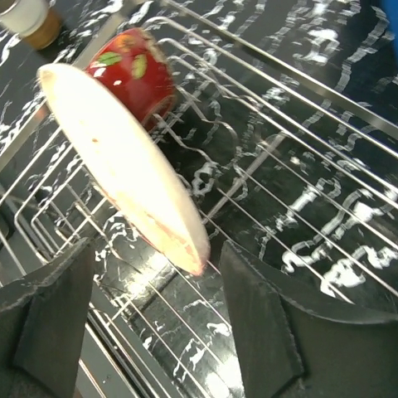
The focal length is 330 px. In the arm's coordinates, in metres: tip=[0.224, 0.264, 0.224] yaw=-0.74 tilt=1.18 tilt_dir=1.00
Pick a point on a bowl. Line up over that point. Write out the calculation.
Bowl: pixel (134, 62)
Going straight down, the gripper lands at: (201, 261)
Error right in the picture ≈ -0.054 m
Error up in the picture ≈ 0.177 m
Picture right, in the arm's axes = (cos(yaw), sin(yaw)) = (cos(-0.74), sin(-0.74)) = (0.738, -0.674)
Picture up, in the arm's axes = (-sin(yaw), cos(yaw)) = (0.674, 0.738)
Move = error right × picture right + error up × picture up = -0.054 × (0.738, -0.674) + 0.177 × (0.674, 0.738) = (0.079, 0.167) m
Goal = tip + move = (0.224, 0.264) + (0.079, 0.167) = (0.303, 0.431) m
Length of the move = √(0.079² + 0.167²) = 0.185 m
Already lined up (within 0.02 m)? 0.185 ≥ 0.02, so no
